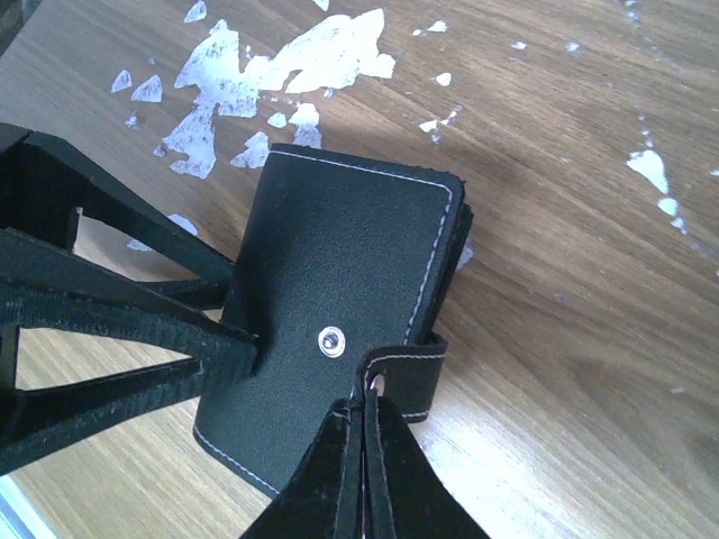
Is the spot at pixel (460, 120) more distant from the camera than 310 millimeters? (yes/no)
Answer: no
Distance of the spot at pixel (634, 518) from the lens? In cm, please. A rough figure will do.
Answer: ~12 centimeters
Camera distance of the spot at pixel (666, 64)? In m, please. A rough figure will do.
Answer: ~0.12 meters
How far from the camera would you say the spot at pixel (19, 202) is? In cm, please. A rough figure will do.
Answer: ~14 centimeters
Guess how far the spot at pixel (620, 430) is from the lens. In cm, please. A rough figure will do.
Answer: ~13 centimeters
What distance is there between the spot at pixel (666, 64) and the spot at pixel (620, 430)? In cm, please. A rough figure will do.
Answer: ~11 centimeters
